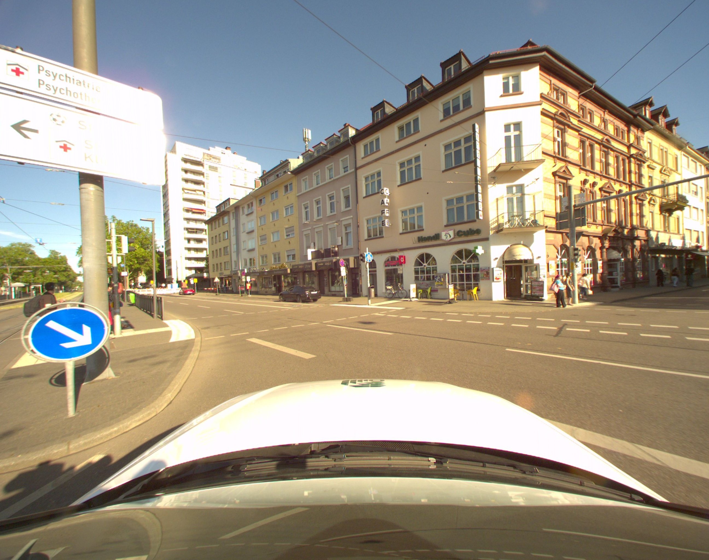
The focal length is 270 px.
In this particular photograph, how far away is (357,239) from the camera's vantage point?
80.5ft

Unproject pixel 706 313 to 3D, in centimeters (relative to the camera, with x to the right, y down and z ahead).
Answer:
(1174, 117, 898)

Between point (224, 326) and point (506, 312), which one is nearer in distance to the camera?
point (224, 326)

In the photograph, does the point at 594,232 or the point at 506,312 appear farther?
the point at 594,232

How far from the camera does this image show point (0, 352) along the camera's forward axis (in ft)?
21.8

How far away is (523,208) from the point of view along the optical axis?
16.0 meters

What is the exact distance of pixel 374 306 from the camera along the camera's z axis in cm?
1523

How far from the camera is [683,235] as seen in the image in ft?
97.3

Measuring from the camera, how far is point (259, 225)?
38.1 m

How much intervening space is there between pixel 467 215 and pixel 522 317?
9.97m

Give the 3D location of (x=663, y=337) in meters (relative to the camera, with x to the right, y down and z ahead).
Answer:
(6.80, 1.30, 5.93)

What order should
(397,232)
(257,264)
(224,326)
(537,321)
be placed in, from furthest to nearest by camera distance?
(257,264) > (397,232) > (224,326) > (537,321)

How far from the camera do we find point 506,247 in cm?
1614

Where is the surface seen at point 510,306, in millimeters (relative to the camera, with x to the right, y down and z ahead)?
(7140, 1317, 12510)

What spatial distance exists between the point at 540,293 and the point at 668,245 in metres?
20.1

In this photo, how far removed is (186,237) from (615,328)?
88555 millimetres

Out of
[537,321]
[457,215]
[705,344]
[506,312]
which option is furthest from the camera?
[457,215]

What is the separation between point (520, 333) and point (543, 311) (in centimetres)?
543

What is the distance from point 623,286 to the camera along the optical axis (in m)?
21.4

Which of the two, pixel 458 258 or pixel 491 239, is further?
pixel 458 258

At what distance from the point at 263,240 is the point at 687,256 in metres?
51.5

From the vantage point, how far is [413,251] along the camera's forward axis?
20534 mm

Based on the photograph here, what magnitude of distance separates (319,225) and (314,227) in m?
0.98
